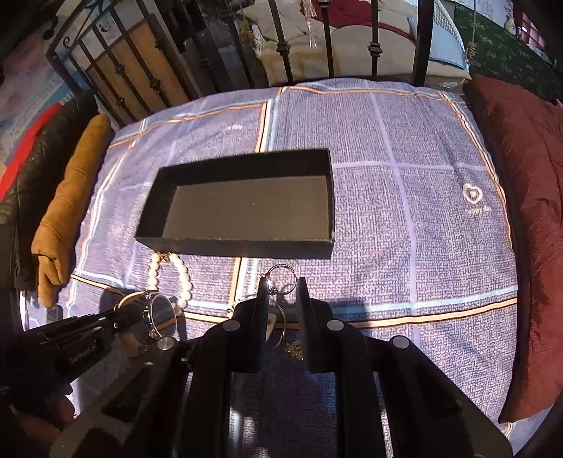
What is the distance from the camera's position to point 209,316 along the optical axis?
0.18 metres

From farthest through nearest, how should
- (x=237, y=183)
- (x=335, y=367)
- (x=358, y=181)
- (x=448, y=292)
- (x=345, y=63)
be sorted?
(x=345, y=63) > (x=237, y=183) > (x=358, y=181) > (x=448, y=292) > (x=335, y=367)

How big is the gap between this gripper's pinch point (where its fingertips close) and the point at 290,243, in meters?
0.04

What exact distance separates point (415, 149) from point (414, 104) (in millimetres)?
100

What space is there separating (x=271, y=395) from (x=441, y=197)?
0.26 metres

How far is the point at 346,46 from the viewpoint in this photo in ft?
2.19

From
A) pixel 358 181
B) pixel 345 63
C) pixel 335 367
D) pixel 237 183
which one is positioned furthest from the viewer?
pixel 345 63

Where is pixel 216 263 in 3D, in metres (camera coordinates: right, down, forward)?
(-0.065, 0.036, 0.209)

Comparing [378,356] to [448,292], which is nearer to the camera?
[378,356]

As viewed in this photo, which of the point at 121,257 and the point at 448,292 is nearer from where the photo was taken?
the point at 448,292

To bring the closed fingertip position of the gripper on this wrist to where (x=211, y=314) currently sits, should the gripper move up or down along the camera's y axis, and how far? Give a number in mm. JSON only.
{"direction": "down", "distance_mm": 45}

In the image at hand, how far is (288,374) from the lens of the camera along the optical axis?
0.479 feet

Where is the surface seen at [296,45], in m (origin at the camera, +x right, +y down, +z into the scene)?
(0.073, -0.859, 0.755)

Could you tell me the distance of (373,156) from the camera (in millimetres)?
223

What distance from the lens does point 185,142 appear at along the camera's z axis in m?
0.30

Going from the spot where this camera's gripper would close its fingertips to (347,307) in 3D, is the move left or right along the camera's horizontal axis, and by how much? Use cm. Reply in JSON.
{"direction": "right", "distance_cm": 5.4}

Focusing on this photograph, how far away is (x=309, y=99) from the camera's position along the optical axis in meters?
0.29

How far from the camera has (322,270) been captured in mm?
186

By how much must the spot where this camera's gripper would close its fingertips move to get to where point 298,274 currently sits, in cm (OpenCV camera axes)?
(1.5, 0.5, 6.0)

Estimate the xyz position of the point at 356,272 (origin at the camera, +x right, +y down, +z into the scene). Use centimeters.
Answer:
(6.6, 3.9, 17.7)

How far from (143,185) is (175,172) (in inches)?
3.73

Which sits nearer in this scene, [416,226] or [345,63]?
[416,226]

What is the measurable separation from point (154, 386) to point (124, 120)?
1.07 meters

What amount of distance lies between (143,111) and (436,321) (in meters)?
1.02

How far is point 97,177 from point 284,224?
1.465ft

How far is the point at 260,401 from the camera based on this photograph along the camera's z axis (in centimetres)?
13.7

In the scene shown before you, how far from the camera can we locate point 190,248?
0.649ft
